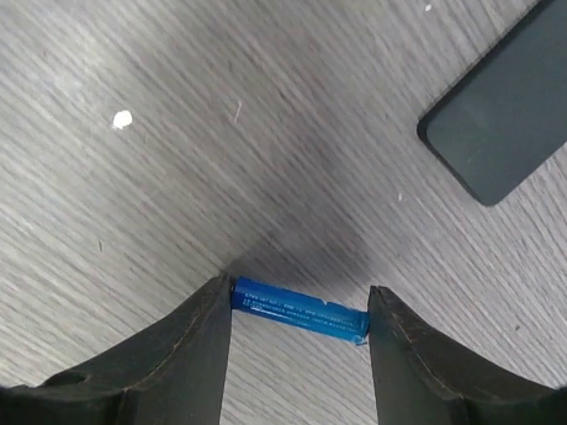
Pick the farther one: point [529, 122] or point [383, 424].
point [529, 122]
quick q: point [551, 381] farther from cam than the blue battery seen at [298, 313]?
Yes.
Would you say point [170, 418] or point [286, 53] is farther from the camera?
point [286, 53]
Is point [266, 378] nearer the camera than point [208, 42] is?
No.
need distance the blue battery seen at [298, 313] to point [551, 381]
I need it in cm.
13
